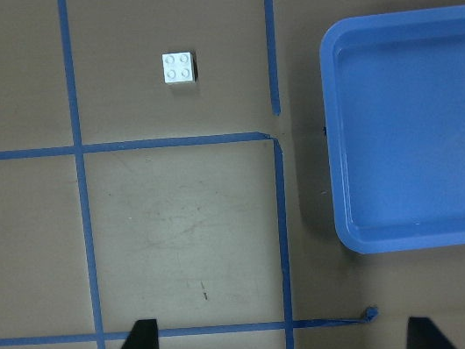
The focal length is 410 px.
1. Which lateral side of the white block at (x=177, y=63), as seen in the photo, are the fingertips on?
Right.
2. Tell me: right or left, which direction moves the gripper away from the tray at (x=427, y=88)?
Left.
